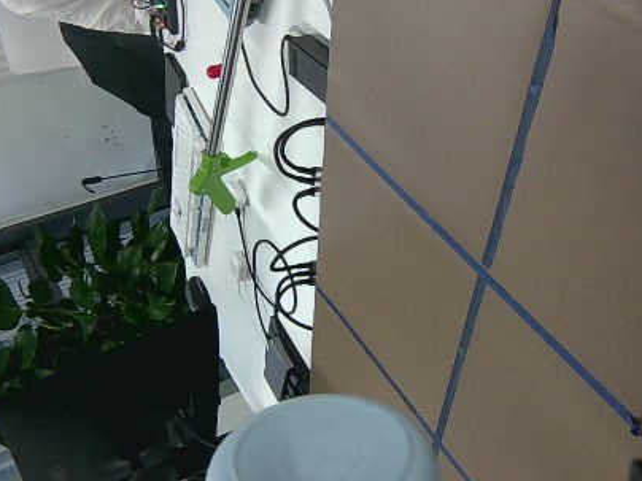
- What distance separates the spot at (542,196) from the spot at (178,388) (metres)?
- About 0.798 metres
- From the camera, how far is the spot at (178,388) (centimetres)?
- About 114.6 centimetres
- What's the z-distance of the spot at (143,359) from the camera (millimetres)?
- About 1057 millimetres
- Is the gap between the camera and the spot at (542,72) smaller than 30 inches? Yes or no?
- Yes
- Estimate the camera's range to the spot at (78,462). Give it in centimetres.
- About 112.7 centimetres
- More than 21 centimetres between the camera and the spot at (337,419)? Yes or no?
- No
